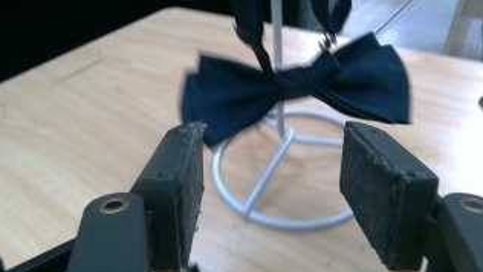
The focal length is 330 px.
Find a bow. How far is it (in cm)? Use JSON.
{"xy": [353, 78], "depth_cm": 15.6}
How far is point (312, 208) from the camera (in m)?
0.240
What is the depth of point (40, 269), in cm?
6.1
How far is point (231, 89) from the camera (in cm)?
15.9
